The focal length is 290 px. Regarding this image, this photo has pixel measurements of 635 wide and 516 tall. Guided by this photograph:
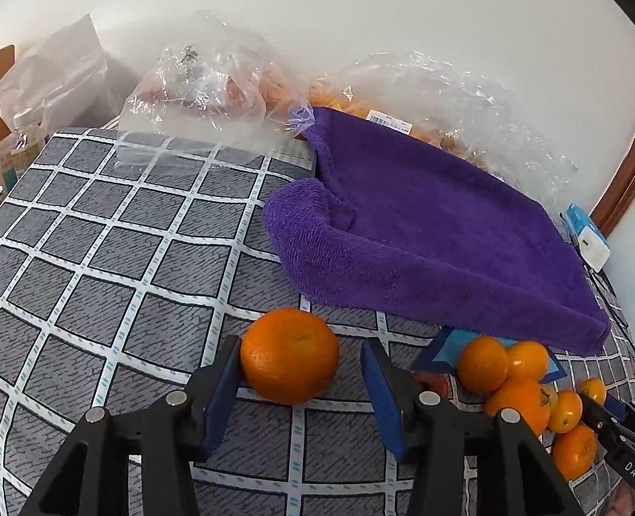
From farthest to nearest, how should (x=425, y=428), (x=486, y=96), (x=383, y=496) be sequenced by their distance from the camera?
(x=486, y=96) → (x=383, y=496) → (x=425, y=428)

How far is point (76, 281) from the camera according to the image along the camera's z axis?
0.11 m

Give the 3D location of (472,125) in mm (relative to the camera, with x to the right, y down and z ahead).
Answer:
(236, -200, 353)

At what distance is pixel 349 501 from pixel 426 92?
44.6 cm

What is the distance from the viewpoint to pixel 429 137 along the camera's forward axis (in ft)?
1.11

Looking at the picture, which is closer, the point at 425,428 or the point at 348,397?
the point at 425,428

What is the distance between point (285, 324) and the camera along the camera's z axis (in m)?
0.10

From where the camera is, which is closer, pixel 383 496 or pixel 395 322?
pixel 383 496

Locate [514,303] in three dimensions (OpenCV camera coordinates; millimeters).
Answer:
(125, 27, 148)

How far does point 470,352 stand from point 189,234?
6.75 inches

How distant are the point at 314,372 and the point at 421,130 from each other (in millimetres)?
346

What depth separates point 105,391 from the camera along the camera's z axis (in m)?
0.08

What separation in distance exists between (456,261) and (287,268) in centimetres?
13.6

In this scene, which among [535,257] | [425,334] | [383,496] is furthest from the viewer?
[535,257]

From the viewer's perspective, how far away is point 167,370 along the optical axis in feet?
0.33

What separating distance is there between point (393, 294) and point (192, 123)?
0.21 m

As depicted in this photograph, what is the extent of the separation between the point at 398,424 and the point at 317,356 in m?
0.04

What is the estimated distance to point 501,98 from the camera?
1.156ft

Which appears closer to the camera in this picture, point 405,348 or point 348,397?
point 348,397

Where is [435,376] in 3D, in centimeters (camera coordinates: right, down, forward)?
(5.5, 5.4, 11.6)

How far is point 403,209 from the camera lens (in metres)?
0.23

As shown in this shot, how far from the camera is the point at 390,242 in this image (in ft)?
0.64

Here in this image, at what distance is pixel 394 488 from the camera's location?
0.09m
